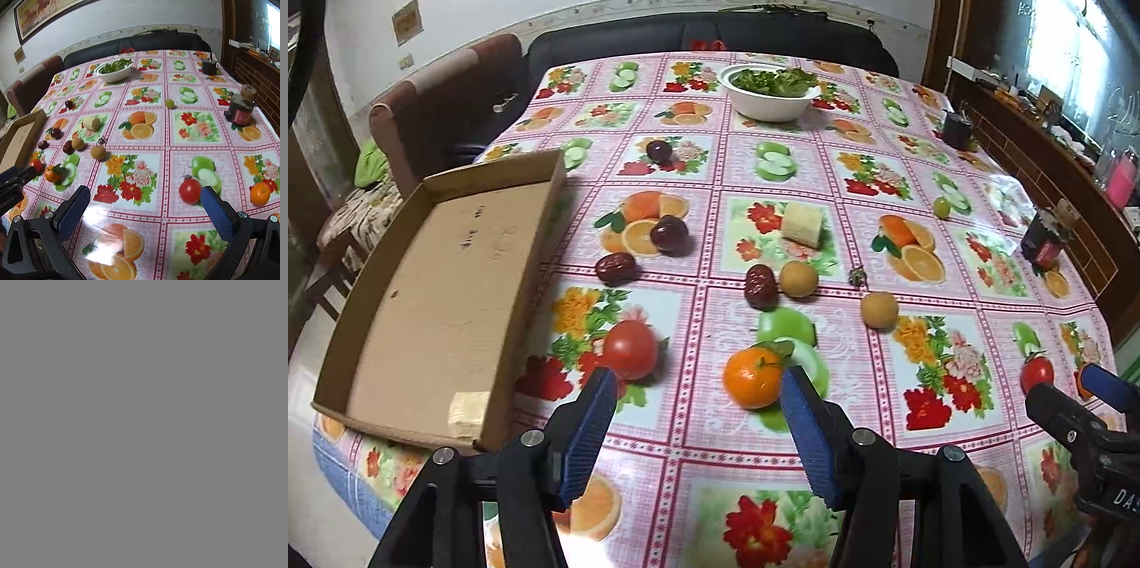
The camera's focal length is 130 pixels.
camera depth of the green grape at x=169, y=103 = 300 mm.
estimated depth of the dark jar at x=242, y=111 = 206 mm.
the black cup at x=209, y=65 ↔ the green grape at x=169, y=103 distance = 282 mm.
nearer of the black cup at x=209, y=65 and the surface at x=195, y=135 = The surface at x=195, y=135.
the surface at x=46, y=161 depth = 253 mm.
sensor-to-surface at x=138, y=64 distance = 507 mm.
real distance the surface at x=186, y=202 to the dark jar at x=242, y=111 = 212 mm.
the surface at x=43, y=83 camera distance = 1232 mm.
